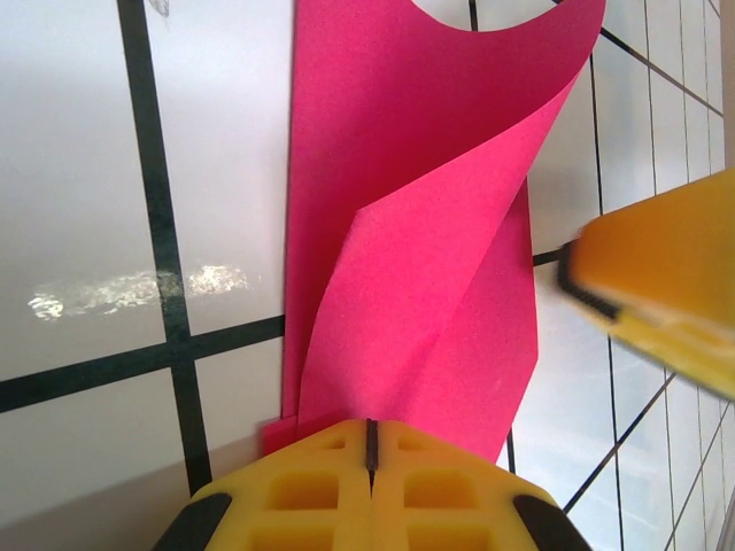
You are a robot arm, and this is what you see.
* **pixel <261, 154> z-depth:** 83 millimeters
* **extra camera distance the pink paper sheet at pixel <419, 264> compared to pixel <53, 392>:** 38 millimeters
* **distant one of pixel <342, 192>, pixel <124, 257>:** pixel <342, 192>
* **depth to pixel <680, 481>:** 314 millimeters
